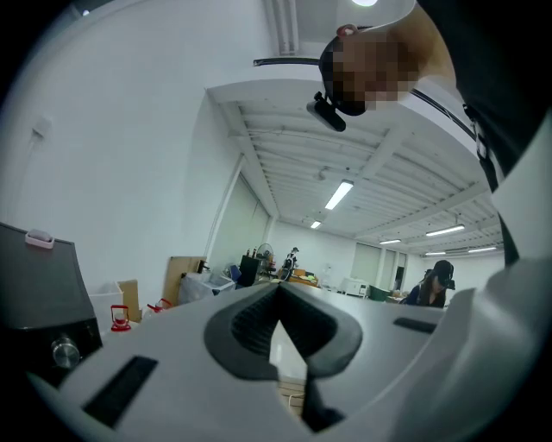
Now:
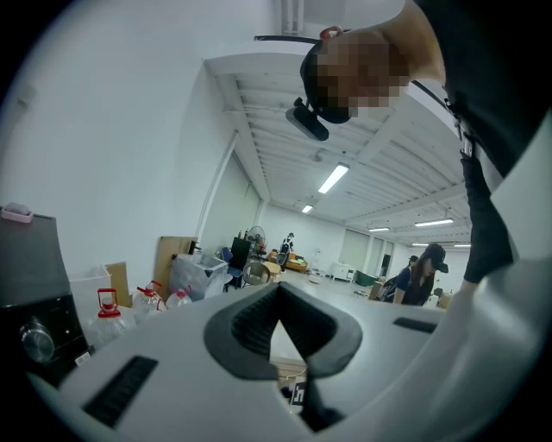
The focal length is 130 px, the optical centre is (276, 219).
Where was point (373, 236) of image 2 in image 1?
[385, 249]
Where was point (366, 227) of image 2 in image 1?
[377, 240]
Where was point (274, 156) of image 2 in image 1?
[280, 175]
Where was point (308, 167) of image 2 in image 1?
[313, 184]
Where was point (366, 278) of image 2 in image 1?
[379, 293]
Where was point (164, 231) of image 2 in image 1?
[174, 252]
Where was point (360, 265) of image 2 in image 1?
[373, 279]
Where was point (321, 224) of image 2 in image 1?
[331, 238]
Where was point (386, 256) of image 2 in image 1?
[400, 268]
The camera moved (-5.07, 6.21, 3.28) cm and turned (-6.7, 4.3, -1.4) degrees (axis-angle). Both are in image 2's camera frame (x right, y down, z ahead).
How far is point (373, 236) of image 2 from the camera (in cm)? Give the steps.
Same point in image 1: (385, 249)
Lens distortion: too large to triangulate
Depth ≈ 530.4 cm
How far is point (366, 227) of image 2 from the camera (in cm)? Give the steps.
Same point in image 1: (377, 240)
Lens distortion: too large to triangulate
Depth ≈ 504.9 cm
